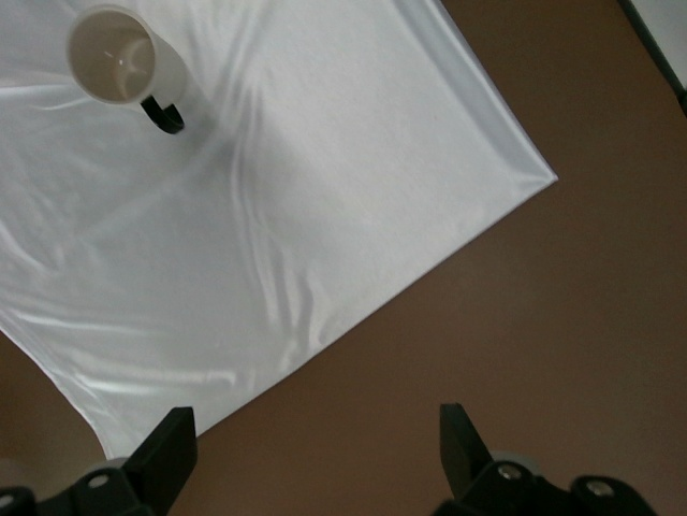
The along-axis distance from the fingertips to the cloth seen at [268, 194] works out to 37.0 cm.
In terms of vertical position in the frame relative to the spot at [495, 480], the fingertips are further up.
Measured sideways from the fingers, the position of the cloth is 8.2 cm to the left.
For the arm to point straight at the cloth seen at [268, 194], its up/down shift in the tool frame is 10.0 cm up.
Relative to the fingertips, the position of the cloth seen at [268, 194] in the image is higher.
